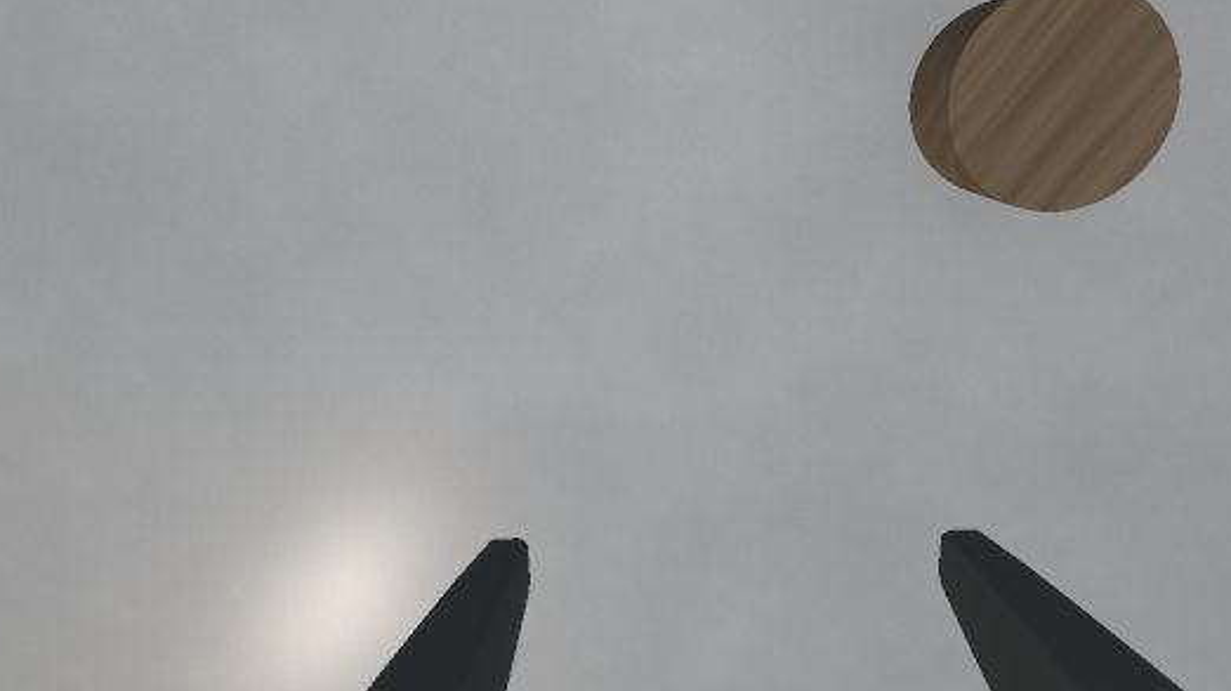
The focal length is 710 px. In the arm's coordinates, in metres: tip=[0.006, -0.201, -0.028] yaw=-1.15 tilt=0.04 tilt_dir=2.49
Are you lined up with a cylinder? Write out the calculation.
Cylinder: pixel (1048, 95)
Where the gripper would land: (725, 458)
Gap right in the image ≈ 0.051 m
Gap up in the image ≈ 0.076 m
Image right, in the arm's axes = (cos(yaw), sin(yaw)) = (cos(-1.15), sin(-1.15)) = (0.408, -0.913)
Image up, in the arm's axes = (-sin(yaw), cos(yaw)) = (0.913, 0.408)
Move = gap right × image right + gap up × image up = 0.051 × (0.408, -0.913) + 0.076 × (0.913, 0.408) = (0.090, -0.016) m
New position = tip + move = (0.006, -0.201) + (0.090, -0.016) = (0.096, -0.217) m
Length of the move = √(0.090² + (-0.016)²) = 0.091 m
Lined up (within 0.02 m)? 0.091 ≥ 0.02, so no
